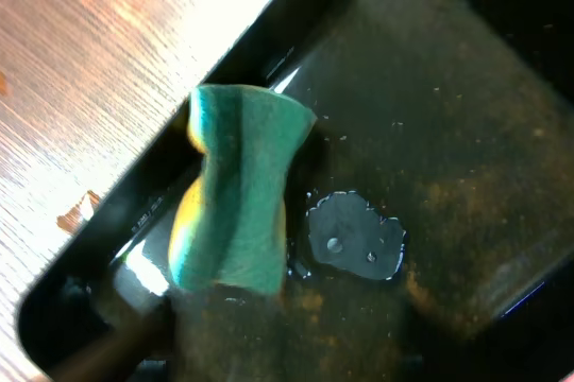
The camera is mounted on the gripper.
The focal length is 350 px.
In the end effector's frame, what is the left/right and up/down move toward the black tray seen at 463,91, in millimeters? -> right 86 mm and up 43 mm
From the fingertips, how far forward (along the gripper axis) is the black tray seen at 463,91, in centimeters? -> 10.0 cm
